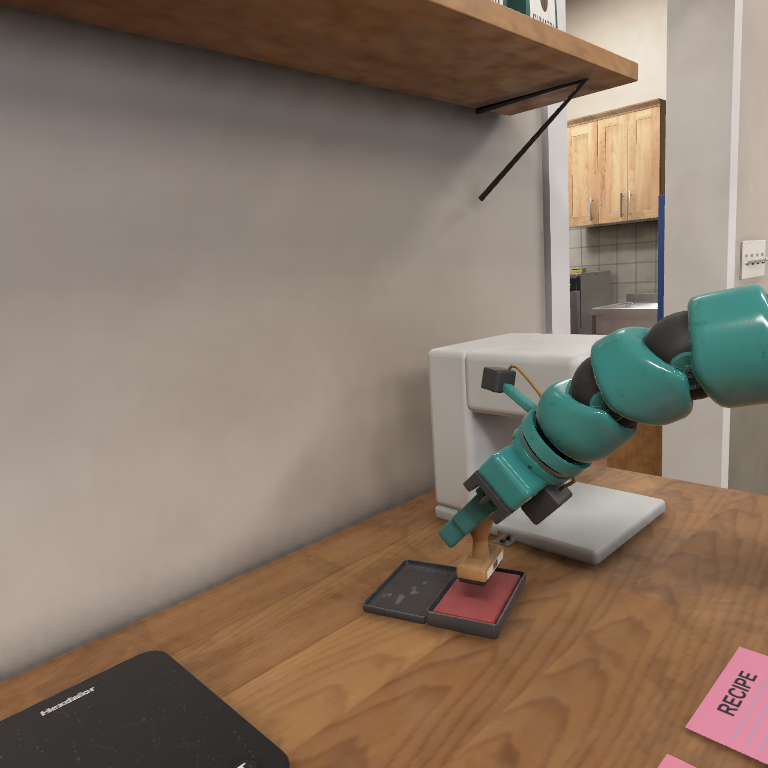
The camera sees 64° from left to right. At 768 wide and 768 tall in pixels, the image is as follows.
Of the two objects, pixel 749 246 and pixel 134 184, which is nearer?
pixel 134 184

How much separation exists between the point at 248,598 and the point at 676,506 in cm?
58.1

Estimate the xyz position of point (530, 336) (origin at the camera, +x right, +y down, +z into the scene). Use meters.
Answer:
(0.210, -0.068, 0.887)

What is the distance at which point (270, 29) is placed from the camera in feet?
2.03

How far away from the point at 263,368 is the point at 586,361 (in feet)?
1.30

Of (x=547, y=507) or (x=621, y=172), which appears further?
(x=621, y=172)

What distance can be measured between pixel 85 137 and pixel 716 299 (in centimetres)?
57.4

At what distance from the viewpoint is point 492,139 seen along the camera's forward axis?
40.98 inches

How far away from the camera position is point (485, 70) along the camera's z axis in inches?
31.32

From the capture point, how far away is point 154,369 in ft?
2.16

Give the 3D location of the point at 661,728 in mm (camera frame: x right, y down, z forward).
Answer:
(204, 253, 455)

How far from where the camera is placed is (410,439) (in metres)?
0.95

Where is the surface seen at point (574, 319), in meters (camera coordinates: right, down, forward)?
(1.414, -0.479, 4.588)

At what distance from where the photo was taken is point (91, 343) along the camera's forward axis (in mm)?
612

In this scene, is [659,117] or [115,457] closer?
[115,457]

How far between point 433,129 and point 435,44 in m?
0.25

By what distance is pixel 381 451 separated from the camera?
0.91m

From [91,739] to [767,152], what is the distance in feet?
8.24

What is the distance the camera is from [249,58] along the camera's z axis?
2.279 feet

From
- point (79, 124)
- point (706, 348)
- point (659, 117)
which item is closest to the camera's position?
point (706, 348)

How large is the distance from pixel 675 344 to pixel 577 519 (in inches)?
15.24

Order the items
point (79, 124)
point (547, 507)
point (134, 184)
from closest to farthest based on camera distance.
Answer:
point (547, 507) → point (79, 124) → point (134, 184)

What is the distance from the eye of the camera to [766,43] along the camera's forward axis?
6.674 ft
